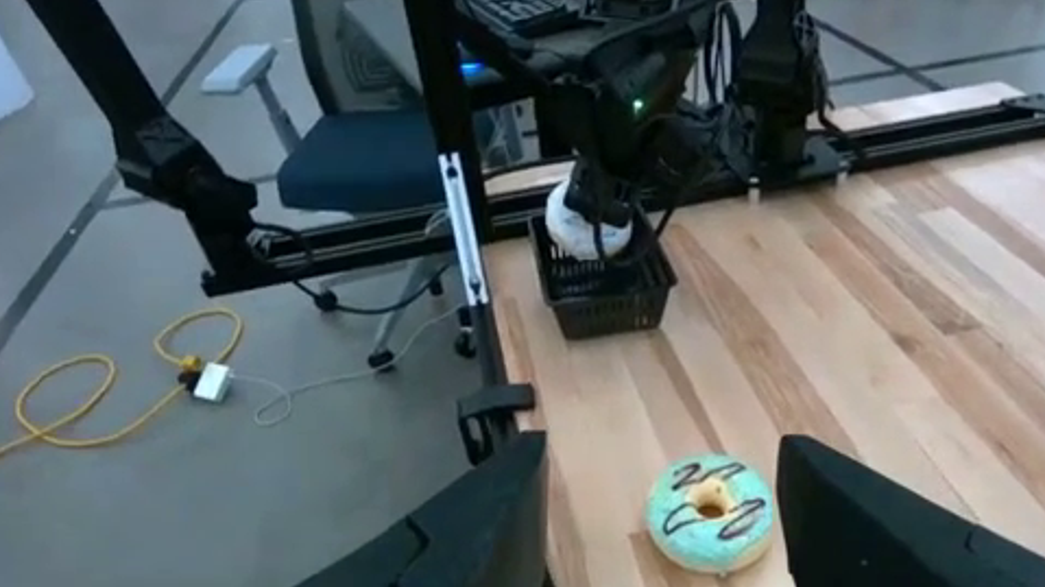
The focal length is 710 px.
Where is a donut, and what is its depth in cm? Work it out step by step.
Position in the image: (712, 513)
Endpoints: (710, 454), (710, 572)
Size in the image = 572 - 454 = 118 px
True size ~ 7.8 cm
Distance from the camera = focal length * true size / size in the image = 710 * 7.8 / 118 = 46.9 cm
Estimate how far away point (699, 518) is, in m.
0.443
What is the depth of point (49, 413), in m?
2.013
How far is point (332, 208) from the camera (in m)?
1.789
